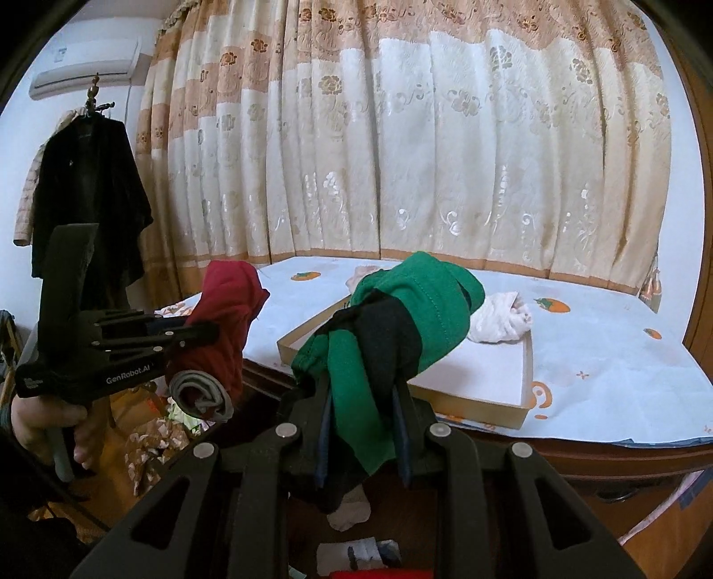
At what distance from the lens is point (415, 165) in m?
0.661

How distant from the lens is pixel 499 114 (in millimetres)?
493

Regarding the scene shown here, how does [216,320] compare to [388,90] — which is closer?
[216,320]

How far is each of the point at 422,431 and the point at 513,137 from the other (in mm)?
716

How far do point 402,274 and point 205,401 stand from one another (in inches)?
6.71

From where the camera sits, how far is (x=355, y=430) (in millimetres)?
92

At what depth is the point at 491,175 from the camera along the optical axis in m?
0.593

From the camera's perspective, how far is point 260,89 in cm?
73.3

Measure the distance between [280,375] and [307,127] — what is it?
76.2cm

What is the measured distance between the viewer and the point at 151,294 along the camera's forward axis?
1.320 metres

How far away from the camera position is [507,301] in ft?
1.064

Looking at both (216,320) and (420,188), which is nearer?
(216,320)

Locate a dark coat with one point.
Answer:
(85, 192)

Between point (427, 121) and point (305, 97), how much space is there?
0.396 metres

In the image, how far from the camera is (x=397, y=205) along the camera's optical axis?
0.733m

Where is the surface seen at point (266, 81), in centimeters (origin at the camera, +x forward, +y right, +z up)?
(72.7, -35.2, 85.4)

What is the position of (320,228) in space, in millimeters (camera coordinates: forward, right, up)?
(882, -132, 262)
